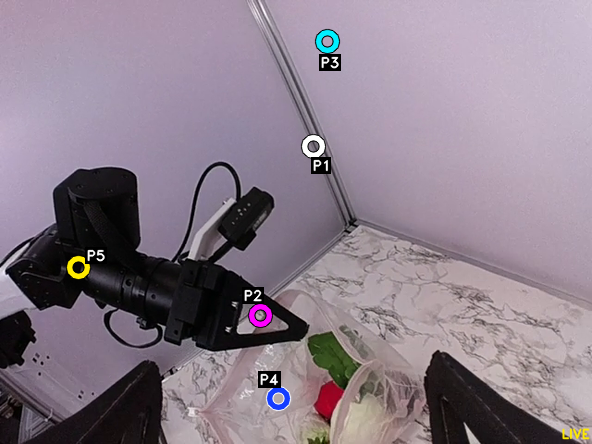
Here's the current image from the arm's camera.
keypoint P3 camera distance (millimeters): 588
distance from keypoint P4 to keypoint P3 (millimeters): 704
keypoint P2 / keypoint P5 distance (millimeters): 540
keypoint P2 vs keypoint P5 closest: keypoint P5
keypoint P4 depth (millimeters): 520
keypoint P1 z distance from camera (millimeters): 837
